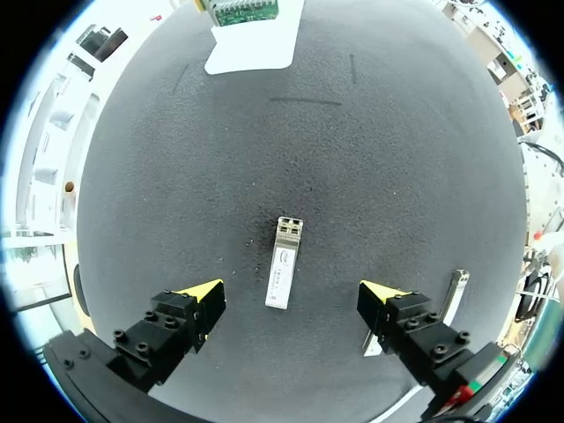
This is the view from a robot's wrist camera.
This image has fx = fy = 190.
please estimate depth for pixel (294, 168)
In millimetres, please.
116 millimetres

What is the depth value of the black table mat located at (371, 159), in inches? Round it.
4 inches

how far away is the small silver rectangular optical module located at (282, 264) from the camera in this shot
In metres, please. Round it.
0.11 metres

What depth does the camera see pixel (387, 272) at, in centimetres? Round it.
11 centimetres

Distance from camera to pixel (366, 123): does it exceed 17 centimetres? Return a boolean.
False

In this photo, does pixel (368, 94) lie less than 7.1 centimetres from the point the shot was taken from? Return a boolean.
False

